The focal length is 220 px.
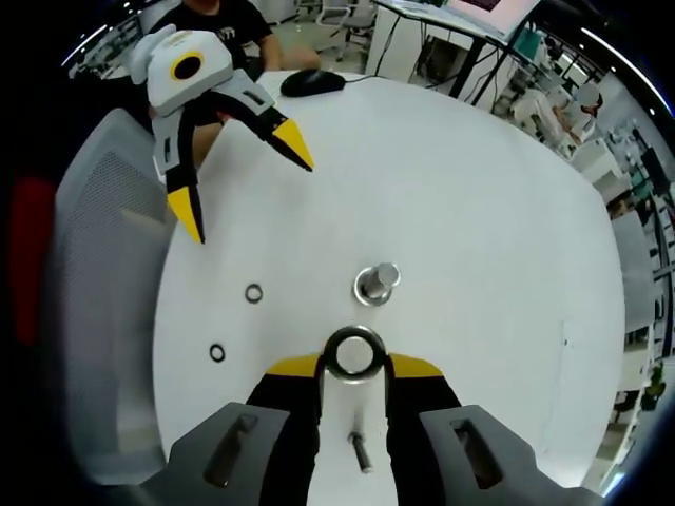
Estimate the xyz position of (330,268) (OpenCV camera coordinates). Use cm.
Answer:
(-1.4, 0.9, 21.7)

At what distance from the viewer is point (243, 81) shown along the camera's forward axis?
0.467ft

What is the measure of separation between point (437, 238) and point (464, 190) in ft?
0.31

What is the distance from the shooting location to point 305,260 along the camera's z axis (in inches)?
8.54

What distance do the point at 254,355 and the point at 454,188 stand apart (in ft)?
1.00

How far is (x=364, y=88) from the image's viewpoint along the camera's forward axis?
316mm

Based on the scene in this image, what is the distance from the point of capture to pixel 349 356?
0.637ft

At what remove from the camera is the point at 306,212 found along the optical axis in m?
0.23

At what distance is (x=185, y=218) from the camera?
140 mm

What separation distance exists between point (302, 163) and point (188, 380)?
9.66 inches

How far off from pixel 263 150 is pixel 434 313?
283 millimetres

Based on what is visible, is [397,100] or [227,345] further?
[397,100]

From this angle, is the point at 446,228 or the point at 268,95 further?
the point at 446,228

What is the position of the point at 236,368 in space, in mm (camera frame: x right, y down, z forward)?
(-105, 106, 180)

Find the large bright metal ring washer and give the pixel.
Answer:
(353, 353)

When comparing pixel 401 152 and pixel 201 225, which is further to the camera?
pixel 401 152

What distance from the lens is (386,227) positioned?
0.773 ft

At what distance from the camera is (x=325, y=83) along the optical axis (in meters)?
0.28
